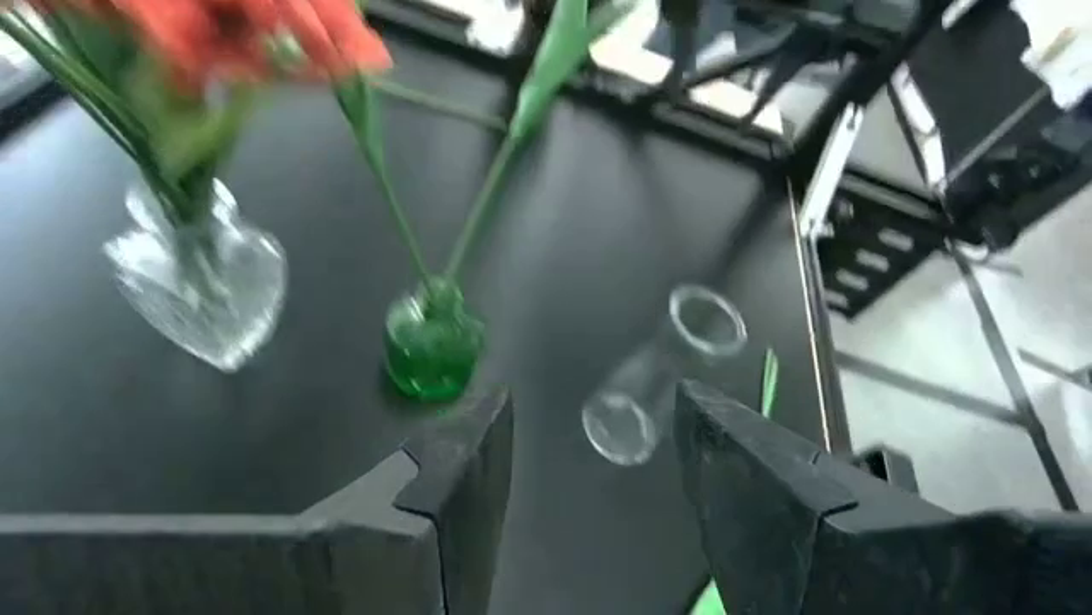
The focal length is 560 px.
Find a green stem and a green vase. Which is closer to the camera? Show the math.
Green stem: at (475, 219), depth ≈ 51.0 cm
Green vase: at (434, 333), depth ≈ 36.6 cm
Depths: 36.6 < 51.0
Answer: green vase
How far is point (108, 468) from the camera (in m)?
0.323
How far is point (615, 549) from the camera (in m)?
0.379
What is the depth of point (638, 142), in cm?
66.6
